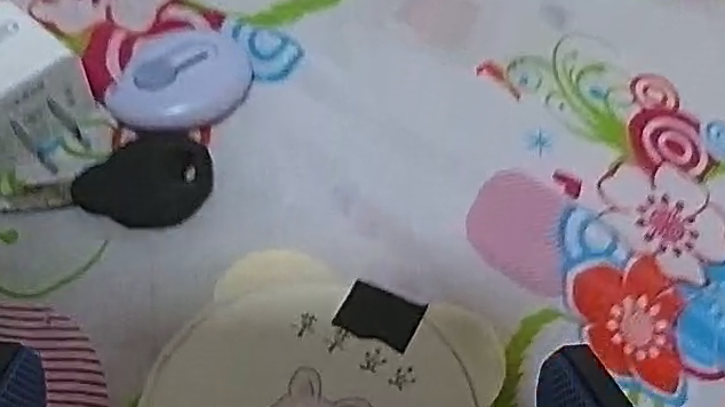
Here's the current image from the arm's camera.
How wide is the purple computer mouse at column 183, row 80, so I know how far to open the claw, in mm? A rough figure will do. 41
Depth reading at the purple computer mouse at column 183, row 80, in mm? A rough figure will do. 204
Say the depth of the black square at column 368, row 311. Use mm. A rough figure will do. 153
